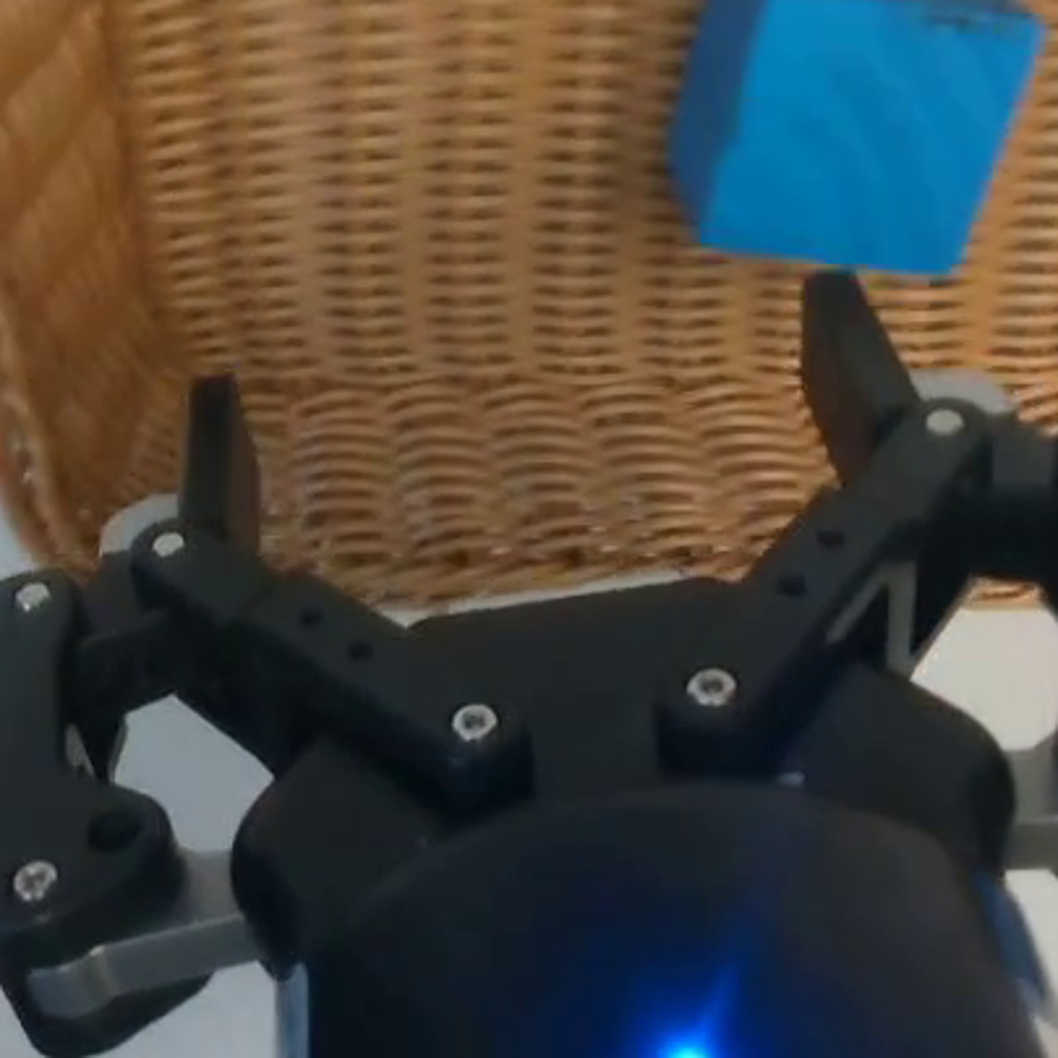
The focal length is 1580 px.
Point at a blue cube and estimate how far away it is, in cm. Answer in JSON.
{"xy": [852, 111], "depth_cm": 28.2}
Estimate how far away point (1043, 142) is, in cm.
34.2
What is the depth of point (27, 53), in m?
0.311
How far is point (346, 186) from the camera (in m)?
0.353
